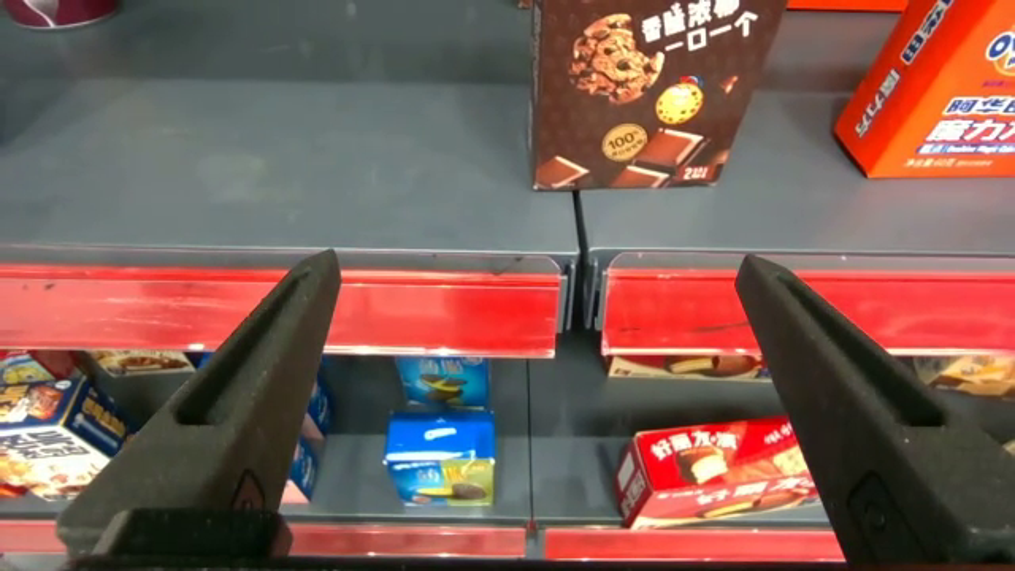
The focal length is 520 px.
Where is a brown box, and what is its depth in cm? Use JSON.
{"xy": [646, 64], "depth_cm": 20.2}
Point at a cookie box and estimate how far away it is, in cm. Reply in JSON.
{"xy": [703, 473], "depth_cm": 46.8}
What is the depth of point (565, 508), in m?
0.559
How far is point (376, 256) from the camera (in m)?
0.225
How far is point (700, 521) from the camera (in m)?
0.531
